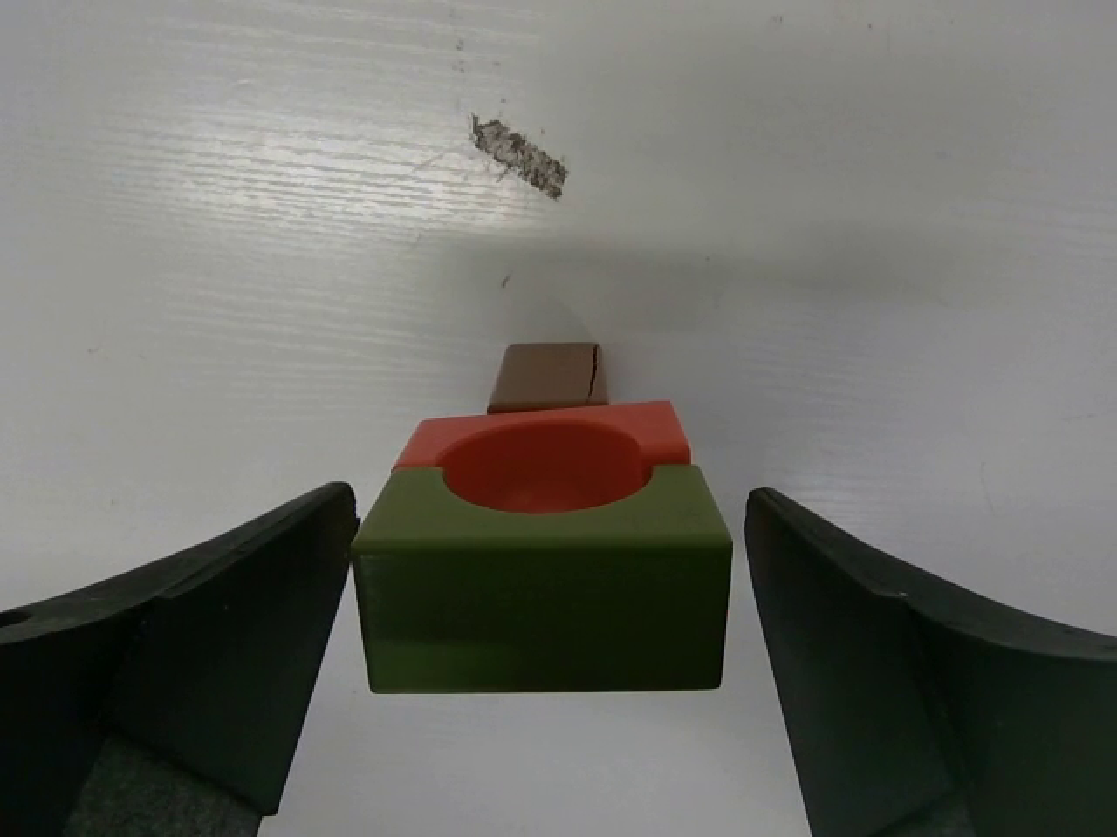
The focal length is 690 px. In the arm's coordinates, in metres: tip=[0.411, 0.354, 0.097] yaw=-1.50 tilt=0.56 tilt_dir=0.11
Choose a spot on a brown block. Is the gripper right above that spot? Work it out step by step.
Brown block: pixel (545, 375)
Going straight down, the gripper lands at: (547, 501)
Gap right in the image ≈ -0.004 m
Gap up in the image ≈ 0.017 m
Image right, in the arm's axes = (cos(yaw), sin(yaw)) = (cos(-1.50), sin(-1.50)) = (0.071, -0.997)
Image up, in the arm's axes = (-sin(yaw), cos(yaw)) = (0.997, 0.071)
Move = gap right · image right + gap up · image up = -0.004 · (0.071, -0.997) + 0.017 · (0.997, 0.071) = (0.017, 0.005) m
Goal = tip + move = (0.411, 0.354) + (0.017, 0.005) = (0.428, 0.359) m
Distance to move = √(0.017² + 0.005²) = 0.018 m
Lined up (within 0.02 m)? 0.018 < 0.02, so yes
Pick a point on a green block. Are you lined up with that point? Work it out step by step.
Green block: pixel (606, 597)
Going straight down, the gripper lands at: (547, 501)
Gap right in the image ≈ 0.011 m
Gap up in the image ≈ 0.004 m
Image right, in the arm's axes = (cos(yaw), sin(yaw)) = (cos(-1.50), sin(-1.50)) = (0.071, -0.997)
Image up, in the arm's axes = (-sin(yaw), cos(yaw)) = (0.997, 0.071)
Move = gap right · image right + gap up · image up = 0.011 · (0.071, -0.997) + 0.004 · (0.997, 0.071) = (0.005, -0.011) m
Goal = tip + move = (0.411, 0.354) + (0.005, -0.011) = (0.416, 0.343) m
Distance to move = √(0.005² + (-0.011)²) = 0.012 m
Lined up (within 0.02 m)? 0.012 < 0.02, so yes
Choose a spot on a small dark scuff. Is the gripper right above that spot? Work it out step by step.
Small dark scuff: pixel (494, 138)
Going straight down, the gripper lands at: (547, 501)
Gap right in the image ≈ -0.020 m
Gap up in the image ≈ 0.080 m
Image right, in the arm's axes = (cos(yaw), sin(yaw)) = (cos(-1.50), sin(-1.50)) = (0.071, -0.997)
Image up, in the arm's axes = (-sin(yaw), cos(yaw)) = (0.997, 0.071)
Move = gap right · image right + gap up · image up = -0.020 · (0.071, -0.997) + 0.080 · (0.997, 0.071) = (0.078, 0.026) m
Goal = tip + move = (0.411, 0.354) + (0.078, 0.026) = (0.489, 0.380) m
Distance to move = √(0.078² + 0.026²) = 0.082 m
Lined up (within 0.02 m)? 0.082 ≥ 0.02, so no
